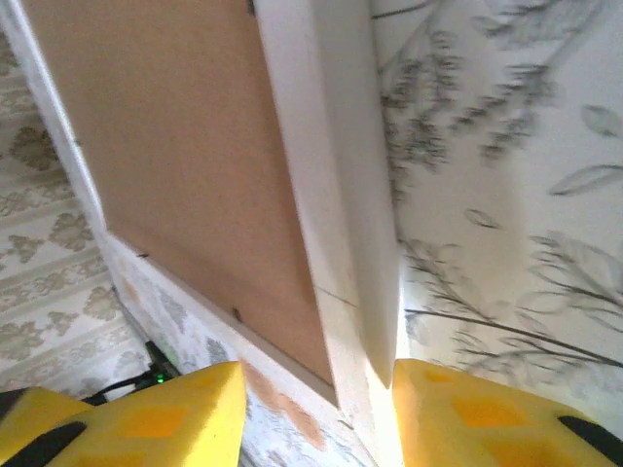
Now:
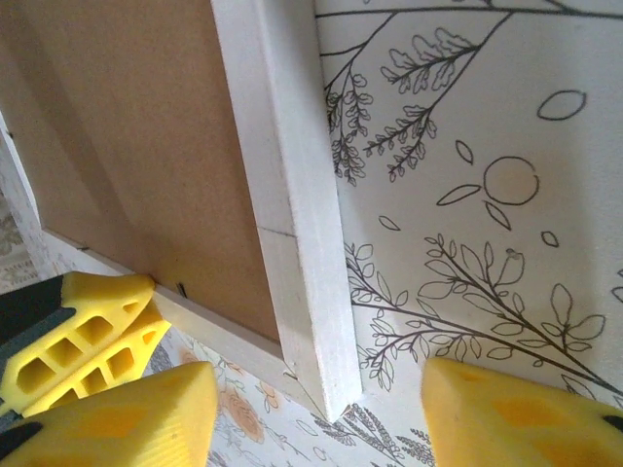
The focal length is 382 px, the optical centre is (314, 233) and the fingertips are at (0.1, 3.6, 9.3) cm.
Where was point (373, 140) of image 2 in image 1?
[460, 115]
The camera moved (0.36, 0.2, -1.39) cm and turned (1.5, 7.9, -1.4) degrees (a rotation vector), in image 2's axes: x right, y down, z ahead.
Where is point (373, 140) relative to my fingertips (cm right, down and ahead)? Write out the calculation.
Match in image 1: (460, 115)
Lens distortion: small
Without the rotation = (460, 115) rotated by (-1.5, -7.9, 1.4) degrees = (404, 133)
Shift in x = 404 - 373 = 31 px
Pixels from centre = 404 - 314 = 90 px
Depth = (focal length × move right - pixels from centre × move ahead) / shift = (382 × 0.36 - 90 × (-1.39)) / 31 = (137.52 - (-125.1)) / 31 = 262.62 / 31 = 8.5 cm
Right of the camera = (x - centre x) × depth / focal length = (373 - 314) × 8.5 / 382 = 1.3 cm
Down from the camera = (y - centre y) × depth / focal length = (140 - 233) × 8.5 / 382 = -2.1 cm
Offset = (right, down, depth) - fingertips = (1.3, -2.1, 8.5) - (0.1, 3.6, 9.3) = (1.2, -5.7, -0.8) cm
Would closing now pinch that exact spot? no
